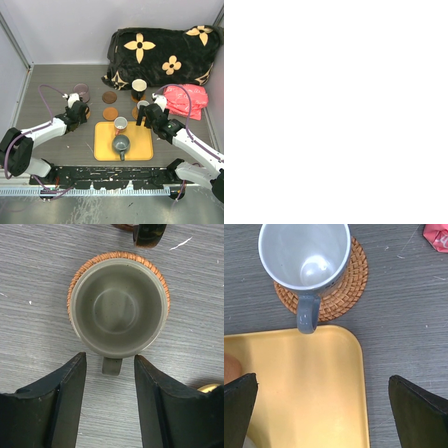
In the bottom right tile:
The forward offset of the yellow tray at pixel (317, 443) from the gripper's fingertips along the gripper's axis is 0.3 in.
